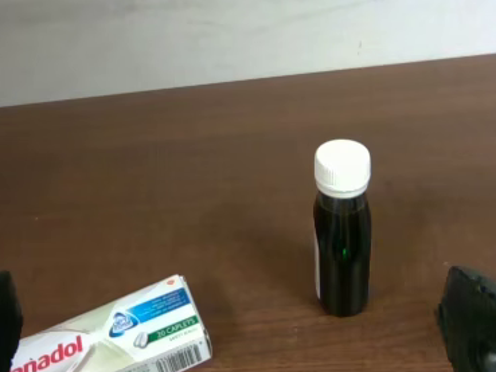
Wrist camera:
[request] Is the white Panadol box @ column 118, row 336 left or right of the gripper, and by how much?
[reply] Left 6.6 cm
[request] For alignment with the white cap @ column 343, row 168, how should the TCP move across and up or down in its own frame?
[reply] Right 5.9 cm, down 4.5 cm
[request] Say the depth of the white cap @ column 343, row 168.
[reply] 23.3 cm
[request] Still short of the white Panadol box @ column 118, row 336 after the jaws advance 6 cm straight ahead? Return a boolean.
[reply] True
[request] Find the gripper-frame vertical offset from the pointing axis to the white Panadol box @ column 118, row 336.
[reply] Down 14.2 cm
